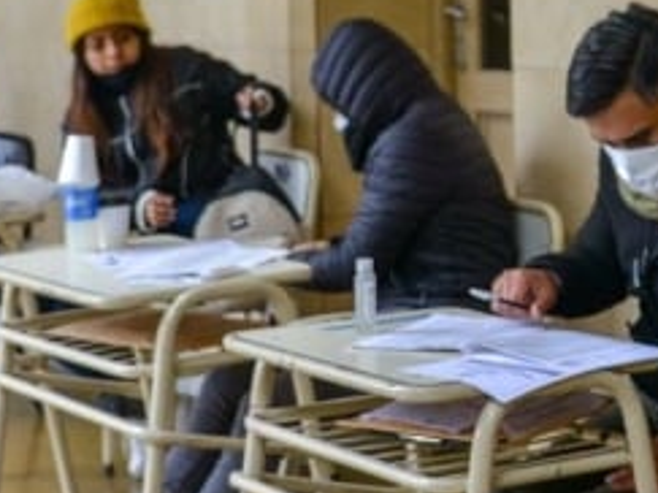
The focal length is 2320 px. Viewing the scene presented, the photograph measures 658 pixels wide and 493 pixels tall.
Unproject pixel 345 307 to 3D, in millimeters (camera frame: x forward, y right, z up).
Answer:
(5347, 38, -140)

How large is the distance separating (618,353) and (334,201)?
2629 mm

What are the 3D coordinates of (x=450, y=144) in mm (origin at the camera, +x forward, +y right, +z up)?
(4210, 221, 184)

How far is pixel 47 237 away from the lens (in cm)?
652

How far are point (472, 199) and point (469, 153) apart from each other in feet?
0.29

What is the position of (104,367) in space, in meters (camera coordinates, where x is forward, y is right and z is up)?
(4.07, -0.39, -0.21)

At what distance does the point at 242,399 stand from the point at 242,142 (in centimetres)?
150

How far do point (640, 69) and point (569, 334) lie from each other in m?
0.38

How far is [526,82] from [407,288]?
600 mm

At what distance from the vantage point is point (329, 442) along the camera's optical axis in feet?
10.6

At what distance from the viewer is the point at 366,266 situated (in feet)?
11.2

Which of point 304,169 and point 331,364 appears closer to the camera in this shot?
point 331,364

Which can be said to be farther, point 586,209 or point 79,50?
point 79,50

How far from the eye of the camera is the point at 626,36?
10.6 ft

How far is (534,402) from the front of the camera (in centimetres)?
307

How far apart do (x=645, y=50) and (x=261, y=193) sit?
6.13ft

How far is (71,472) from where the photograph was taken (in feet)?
17.8

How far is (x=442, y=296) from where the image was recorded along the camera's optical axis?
4.15m

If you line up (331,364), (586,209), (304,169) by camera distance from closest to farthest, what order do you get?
(331,364) → (586,209) → (304,169)

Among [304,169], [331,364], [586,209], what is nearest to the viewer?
[331,364]

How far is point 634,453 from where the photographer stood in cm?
307

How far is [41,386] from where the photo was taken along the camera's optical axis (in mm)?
4388
